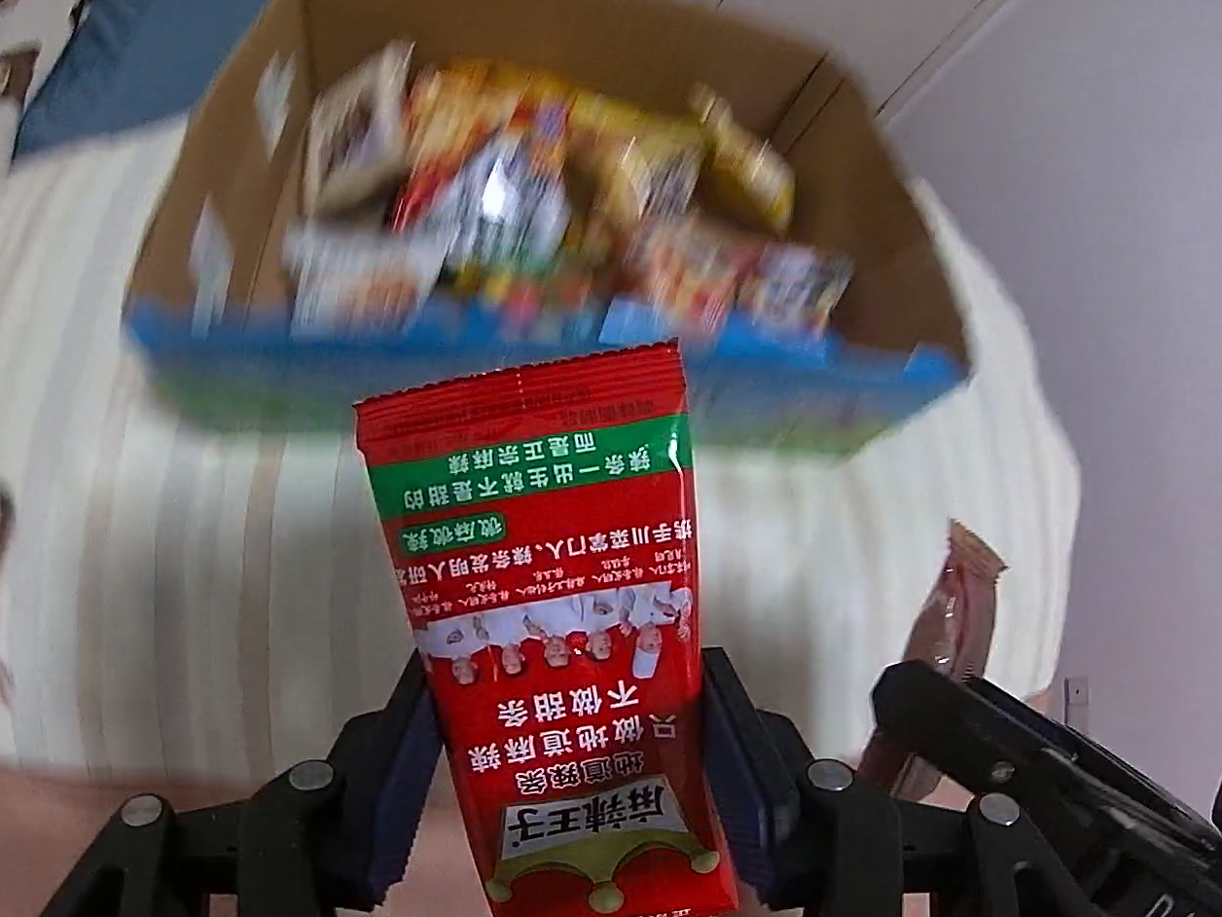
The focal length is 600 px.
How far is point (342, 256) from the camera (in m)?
0.259
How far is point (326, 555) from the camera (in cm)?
24.1
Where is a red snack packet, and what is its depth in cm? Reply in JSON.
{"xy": [531, 495], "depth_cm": 10.7}
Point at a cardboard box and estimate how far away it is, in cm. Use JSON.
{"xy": [245, 349], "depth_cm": 16.7}
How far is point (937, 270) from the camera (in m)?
0.245
